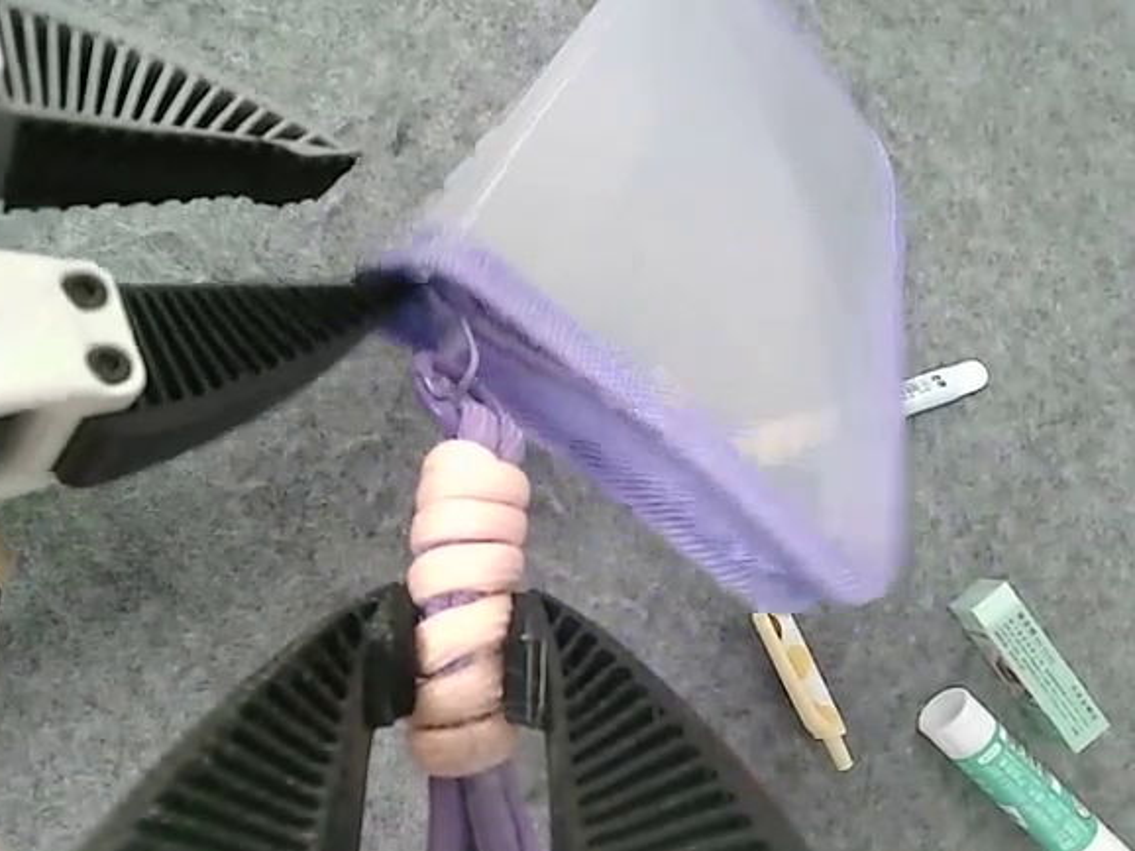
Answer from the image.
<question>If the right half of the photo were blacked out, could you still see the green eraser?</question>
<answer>no</answer>
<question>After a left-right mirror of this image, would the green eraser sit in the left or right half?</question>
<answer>left</answer>
